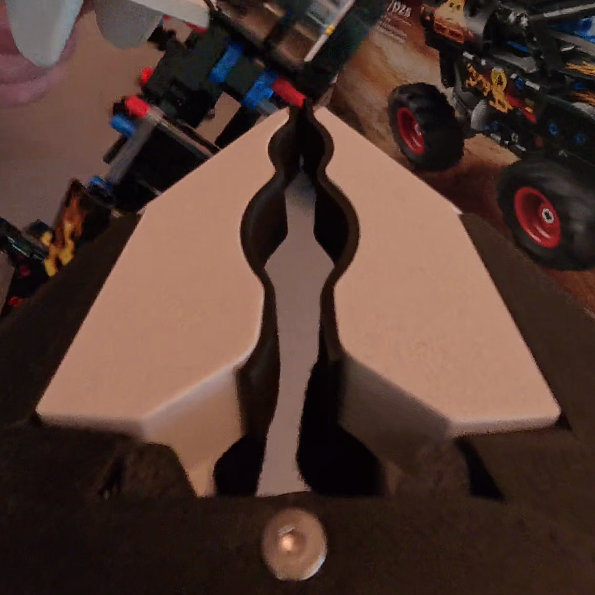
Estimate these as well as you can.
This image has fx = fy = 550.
Is it the point at (242, 36) or the point at (566, 299) that's farther from the camera? -> point at (242, 36)
Camera-to-point at (295, 248) range? In inches, please. Digits only. -> 11.9
So how much further back is the point at (369, 480) than the point at (252, 550), then? In inches, please. Digits only. -> 7.2
